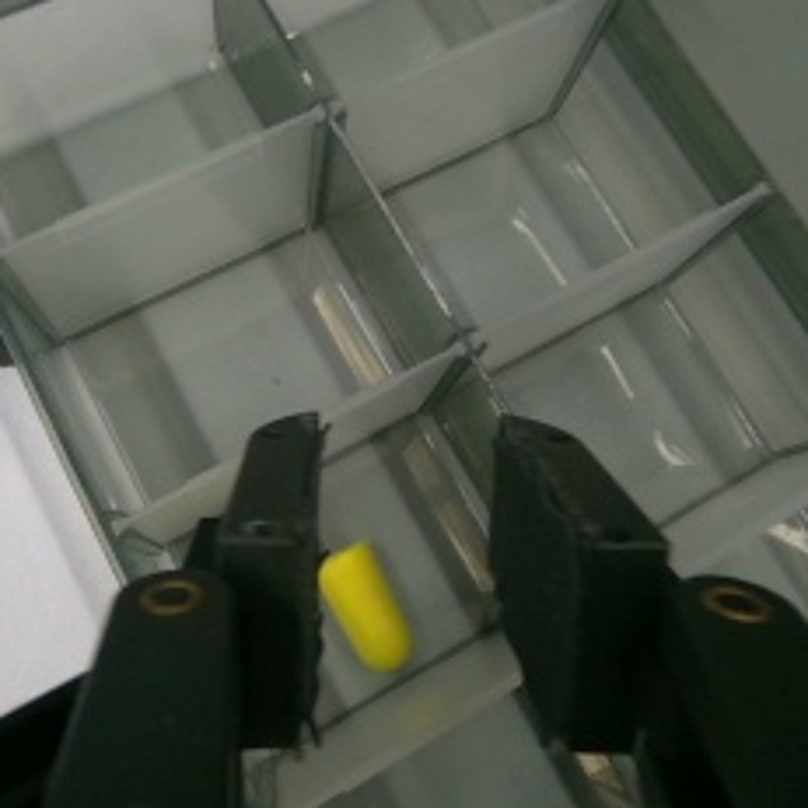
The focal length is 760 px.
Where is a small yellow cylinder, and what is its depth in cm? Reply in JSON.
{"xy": [351, 578], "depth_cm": 14.3}
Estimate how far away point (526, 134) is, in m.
0.179
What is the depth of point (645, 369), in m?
0.169
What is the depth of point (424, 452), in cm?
16.1
